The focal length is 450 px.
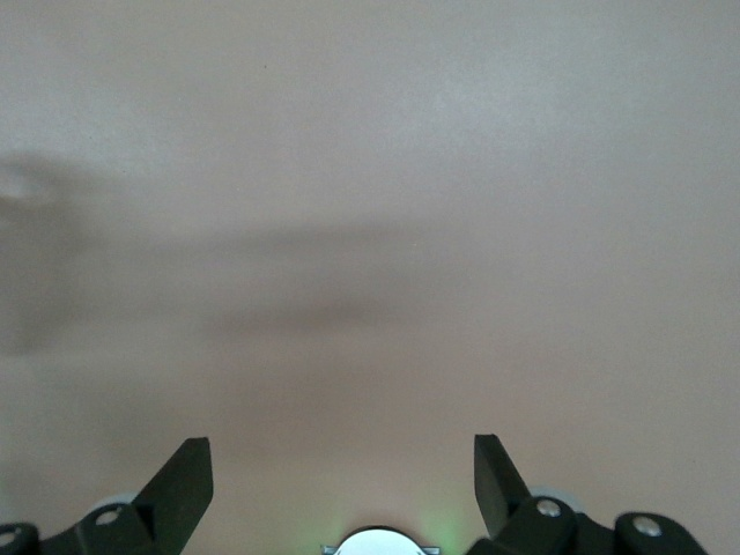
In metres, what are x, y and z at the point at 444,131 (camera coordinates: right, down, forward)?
(0.087, -0.179, 0.540)

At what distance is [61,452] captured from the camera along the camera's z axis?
0.709 meters

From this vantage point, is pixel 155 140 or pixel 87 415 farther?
pixel 87 415

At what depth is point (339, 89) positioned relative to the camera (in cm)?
53.7

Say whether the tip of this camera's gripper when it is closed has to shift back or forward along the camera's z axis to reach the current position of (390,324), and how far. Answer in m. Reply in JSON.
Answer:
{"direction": "forward", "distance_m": 0.450}

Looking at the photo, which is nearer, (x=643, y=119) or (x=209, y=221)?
(x=643, y=119)

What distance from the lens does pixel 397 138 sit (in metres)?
0.547

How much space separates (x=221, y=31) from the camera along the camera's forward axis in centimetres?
53.0

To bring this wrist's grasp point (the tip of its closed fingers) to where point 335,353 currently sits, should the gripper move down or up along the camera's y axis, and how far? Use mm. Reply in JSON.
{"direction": "down", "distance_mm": 44}

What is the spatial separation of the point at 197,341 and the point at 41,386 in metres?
0.268

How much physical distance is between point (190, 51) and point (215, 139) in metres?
0.105

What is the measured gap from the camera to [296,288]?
0.610 metres

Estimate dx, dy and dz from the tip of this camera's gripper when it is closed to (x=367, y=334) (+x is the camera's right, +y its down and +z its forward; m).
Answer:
(0.003, 0.017, 0.456)

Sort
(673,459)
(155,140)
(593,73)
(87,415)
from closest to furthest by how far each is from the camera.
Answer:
(593,73) → (155,140) → (673,459) → (87,415)

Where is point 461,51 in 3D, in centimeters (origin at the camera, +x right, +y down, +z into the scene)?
(10.3, -26.4, 51.5)

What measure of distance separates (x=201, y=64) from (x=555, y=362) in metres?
0.597

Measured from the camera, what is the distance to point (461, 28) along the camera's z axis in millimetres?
508

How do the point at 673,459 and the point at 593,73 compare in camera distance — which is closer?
the point at 593,73

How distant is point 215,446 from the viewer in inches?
27.12

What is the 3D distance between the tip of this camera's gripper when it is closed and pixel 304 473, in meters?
0.587

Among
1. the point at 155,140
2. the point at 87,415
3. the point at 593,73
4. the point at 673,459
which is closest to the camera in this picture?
the point at 593,73

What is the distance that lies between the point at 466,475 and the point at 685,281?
0.404 metres

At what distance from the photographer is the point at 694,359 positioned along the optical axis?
1.945ft

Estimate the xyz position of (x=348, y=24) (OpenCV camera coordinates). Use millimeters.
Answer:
(-28, -296, 517)

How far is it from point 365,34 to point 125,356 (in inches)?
21.79

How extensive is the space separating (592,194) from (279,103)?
0.401 metres

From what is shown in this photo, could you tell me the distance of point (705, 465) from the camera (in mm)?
632
